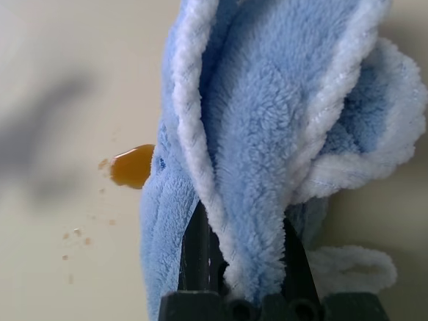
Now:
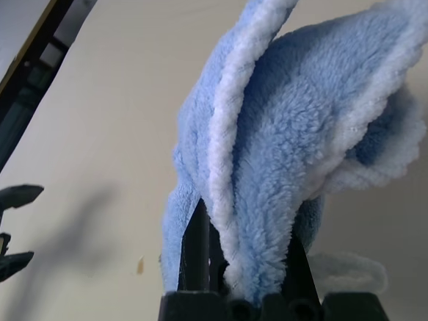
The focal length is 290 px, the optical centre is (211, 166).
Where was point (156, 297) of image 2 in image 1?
[135, 207]
